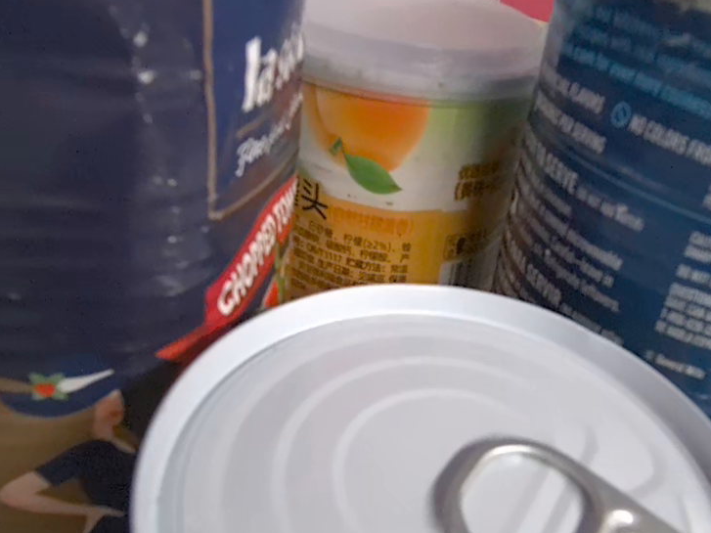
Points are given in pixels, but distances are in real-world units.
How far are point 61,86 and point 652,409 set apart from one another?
0.277 feet

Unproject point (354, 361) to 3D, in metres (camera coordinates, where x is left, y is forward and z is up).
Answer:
(0.000, 0.092, -0.013)

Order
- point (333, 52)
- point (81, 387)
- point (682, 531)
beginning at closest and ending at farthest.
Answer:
point (682, 531) < point (81, 387) < point (333, 52)

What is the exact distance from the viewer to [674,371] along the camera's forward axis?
107 mm

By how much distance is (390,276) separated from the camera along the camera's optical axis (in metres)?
0.163

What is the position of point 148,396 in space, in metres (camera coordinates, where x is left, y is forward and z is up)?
(0.030, 0.099, -0.018)

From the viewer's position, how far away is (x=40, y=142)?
3.10 inches

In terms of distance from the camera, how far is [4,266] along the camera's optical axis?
0.084m

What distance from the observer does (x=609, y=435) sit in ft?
0.277

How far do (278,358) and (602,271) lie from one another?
5.8 cm

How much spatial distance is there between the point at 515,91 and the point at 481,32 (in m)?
0.017

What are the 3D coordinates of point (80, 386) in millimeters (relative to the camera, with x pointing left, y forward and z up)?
(37, 94, -16)

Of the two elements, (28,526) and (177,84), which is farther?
(28,526)

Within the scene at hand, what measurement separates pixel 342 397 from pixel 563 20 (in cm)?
7.2

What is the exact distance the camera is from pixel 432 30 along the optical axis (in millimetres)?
153

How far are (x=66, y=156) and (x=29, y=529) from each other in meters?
0.059

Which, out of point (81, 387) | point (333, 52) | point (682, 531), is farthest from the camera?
point (333, 52)

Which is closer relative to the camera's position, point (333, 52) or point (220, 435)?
point (220, 435)

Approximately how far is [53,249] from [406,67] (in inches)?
3.25

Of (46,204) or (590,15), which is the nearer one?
(46,204)

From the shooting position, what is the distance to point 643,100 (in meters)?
0.099

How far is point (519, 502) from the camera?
0.243 ft

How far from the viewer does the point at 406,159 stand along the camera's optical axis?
5.85 inches
